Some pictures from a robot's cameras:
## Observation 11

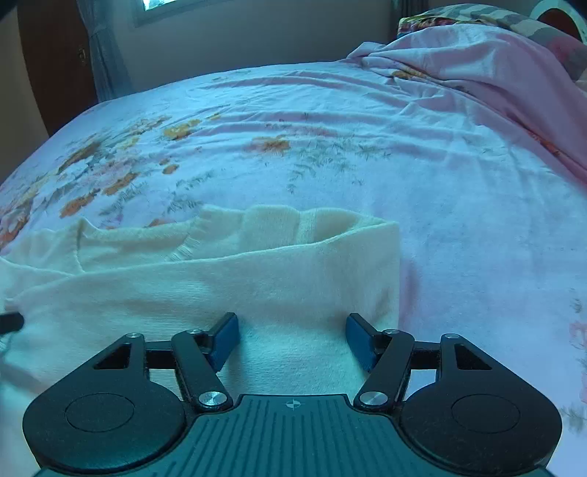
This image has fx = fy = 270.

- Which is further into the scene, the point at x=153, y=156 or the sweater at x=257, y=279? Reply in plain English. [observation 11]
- That would be the point at x=153, y=156.
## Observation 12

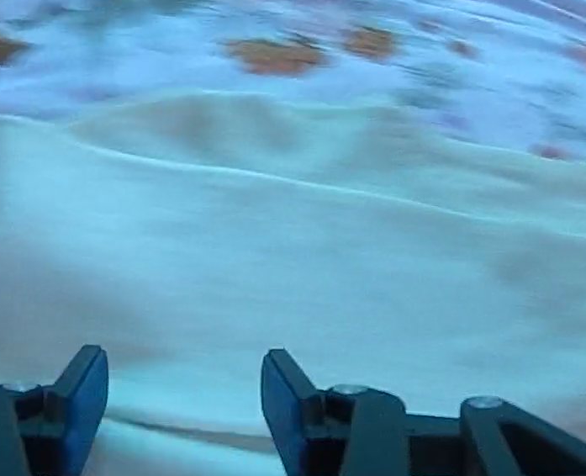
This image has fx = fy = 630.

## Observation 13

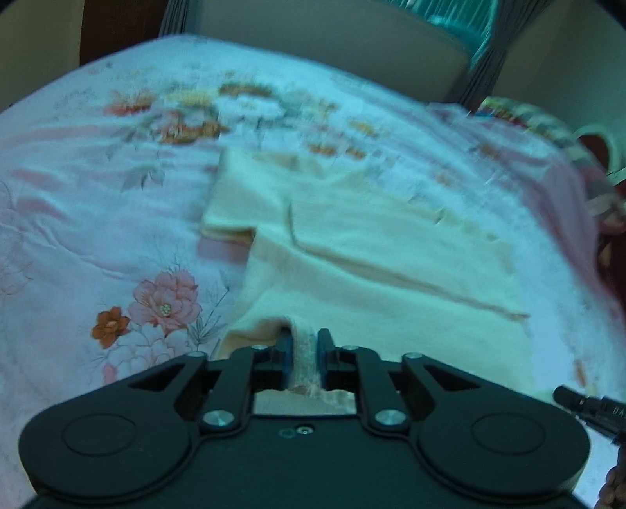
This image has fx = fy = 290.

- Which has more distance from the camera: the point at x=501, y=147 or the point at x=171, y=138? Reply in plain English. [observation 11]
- My answer is the point at x=171, y=138.
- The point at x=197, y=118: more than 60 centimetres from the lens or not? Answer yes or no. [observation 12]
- no
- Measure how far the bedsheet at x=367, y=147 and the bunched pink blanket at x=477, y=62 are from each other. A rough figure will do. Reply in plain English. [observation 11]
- My estimate is 35 centimetres.
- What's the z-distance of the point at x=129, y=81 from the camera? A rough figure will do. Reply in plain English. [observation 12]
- Around 31 centimetres.
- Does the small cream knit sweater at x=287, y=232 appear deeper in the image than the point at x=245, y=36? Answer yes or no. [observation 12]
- no
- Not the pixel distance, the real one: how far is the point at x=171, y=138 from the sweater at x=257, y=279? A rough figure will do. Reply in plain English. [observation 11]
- Somewhere around 34 centimetres.
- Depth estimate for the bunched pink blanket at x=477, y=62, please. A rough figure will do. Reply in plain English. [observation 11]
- Around 33 centimetres.
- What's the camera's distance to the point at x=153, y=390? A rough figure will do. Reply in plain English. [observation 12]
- Looks like 19 centimetres.
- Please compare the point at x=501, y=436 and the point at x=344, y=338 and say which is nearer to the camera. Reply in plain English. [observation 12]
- It's the point at x=501, y=436.
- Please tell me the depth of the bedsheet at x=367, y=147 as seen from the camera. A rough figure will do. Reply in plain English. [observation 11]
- About 29 centimetres from the camera.
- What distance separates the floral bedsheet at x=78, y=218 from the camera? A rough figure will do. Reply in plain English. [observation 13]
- 23 centimetres.
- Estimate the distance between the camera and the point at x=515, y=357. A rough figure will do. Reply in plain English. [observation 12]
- Approximately 22 centimetres.
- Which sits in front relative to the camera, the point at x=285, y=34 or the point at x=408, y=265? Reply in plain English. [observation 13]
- That would be the point at x=408, y=265.
